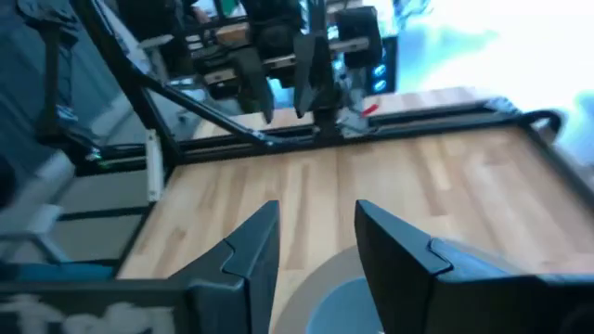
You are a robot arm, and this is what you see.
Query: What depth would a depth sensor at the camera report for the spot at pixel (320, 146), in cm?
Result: 64.6 cm
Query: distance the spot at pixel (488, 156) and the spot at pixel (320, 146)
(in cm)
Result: 31.3 cm
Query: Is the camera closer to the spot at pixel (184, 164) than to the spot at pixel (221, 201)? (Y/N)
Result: N
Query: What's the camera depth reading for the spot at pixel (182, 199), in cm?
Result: 61.2 cm
